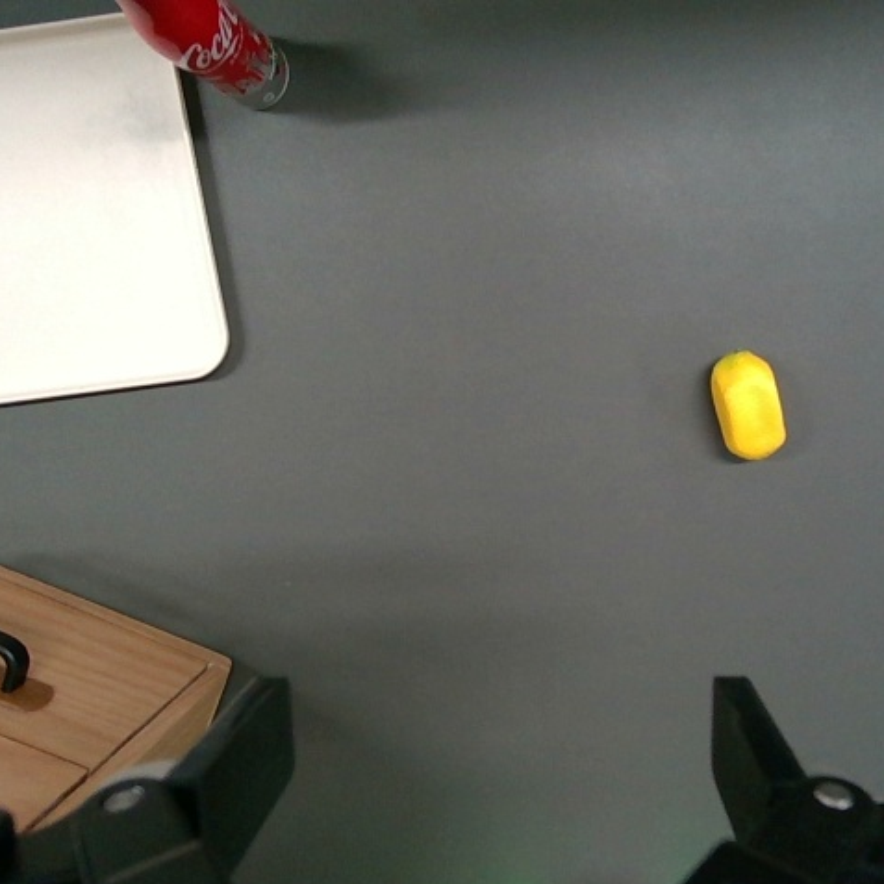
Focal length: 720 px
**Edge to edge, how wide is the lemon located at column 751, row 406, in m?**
0.049 metres

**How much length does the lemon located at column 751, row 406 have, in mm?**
83 millimetres

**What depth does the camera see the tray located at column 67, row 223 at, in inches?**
21.4 inches

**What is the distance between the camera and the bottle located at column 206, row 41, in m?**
0.414 metres

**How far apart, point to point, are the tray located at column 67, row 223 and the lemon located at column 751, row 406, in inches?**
21.1 inches

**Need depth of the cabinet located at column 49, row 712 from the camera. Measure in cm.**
47.6 centimetres

